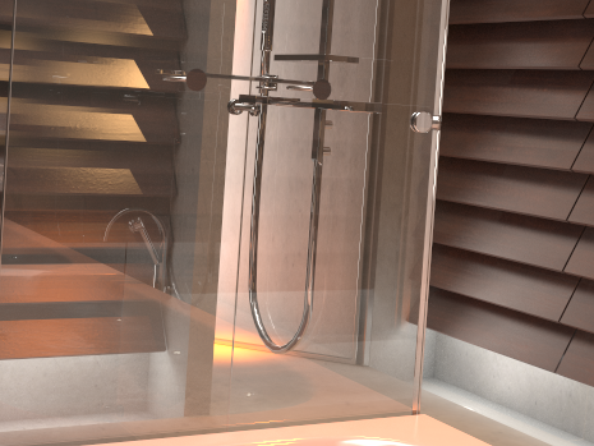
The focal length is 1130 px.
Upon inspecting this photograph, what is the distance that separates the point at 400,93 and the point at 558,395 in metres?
2.53

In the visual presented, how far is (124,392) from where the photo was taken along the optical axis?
2.08 m

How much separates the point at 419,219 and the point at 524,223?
226 centimetres

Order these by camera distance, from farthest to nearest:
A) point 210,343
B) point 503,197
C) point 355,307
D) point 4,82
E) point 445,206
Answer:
1. point 445,206
2. point 503,197
3. point 4,82
4. point 355,307
5. point 210,343

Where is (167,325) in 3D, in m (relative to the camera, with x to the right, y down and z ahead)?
(-0.24, 0.19, 2.11)

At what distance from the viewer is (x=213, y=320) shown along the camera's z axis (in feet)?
7.06

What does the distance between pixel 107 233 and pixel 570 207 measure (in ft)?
8.43

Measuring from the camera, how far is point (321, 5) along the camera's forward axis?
7.15ft

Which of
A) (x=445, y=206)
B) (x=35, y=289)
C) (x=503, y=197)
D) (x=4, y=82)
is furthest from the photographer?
(x=445, y=206)

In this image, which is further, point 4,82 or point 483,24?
point 483,24

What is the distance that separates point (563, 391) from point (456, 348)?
70 cm

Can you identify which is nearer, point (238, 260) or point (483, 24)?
point (238, 260)

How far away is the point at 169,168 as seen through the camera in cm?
207

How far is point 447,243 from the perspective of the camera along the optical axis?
15.9ft

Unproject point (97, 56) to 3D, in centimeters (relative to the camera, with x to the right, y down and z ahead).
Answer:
(-35, -29, 198)

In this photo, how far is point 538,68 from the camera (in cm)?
434

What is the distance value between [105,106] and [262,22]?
0.35 m

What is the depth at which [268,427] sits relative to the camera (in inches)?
88.2

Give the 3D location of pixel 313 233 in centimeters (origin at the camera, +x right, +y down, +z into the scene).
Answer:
(3, 2, 223)

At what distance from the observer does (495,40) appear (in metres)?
4.65

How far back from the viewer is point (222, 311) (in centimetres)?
216

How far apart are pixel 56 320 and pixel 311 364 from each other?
53 centimetres

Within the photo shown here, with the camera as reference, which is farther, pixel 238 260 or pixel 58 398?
pixel 238 260
